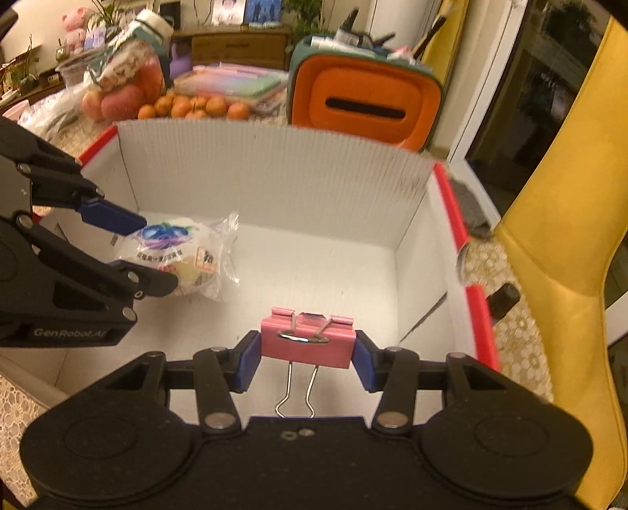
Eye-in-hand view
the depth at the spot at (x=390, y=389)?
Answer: 7.0 centimetres
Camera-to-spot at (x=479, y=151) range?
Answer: 121.6 centimetres
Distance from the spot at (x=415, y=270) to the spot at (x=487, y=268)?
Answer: 13.8 centimetres
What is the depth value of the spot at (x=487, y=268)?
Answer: 28.8 centimetres
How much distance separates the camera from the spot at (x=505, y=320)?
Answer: 24.7 centimetres
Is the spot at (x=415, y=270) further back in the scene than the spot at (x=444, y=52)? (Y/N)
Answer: N
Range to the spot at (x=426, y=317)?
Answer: 18.2 centimetres
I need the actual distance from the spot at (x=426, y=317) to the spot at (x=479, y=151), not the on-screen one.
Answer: 144.3 centimetres
